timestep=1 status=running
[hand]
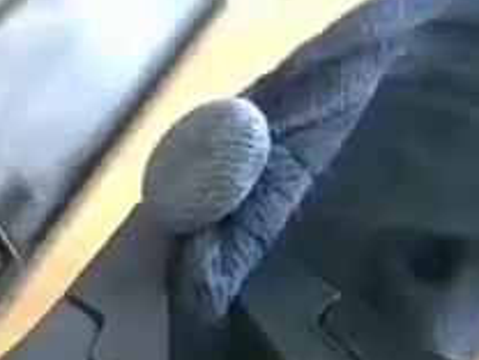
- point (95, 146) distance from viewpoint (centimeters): 51
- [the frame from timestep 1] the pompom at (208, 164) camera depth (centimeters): 9
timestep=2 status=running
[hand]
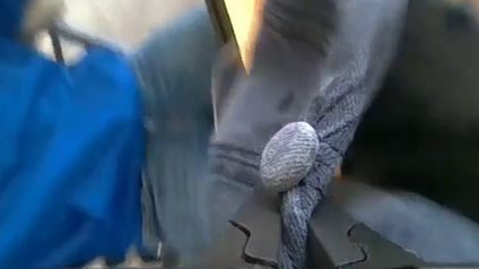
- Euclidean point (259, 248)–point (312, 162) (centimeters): 3
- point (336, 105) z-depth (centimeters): 10
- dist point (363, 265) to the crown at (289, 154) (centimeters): 3
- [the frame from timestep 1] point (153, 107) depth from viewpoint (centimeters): 53
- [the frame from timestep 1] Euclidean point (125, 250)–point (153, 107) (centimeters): 45
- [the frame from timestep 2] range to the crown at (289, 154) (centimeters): 9
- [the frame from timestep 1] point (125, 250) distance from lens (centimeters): 9
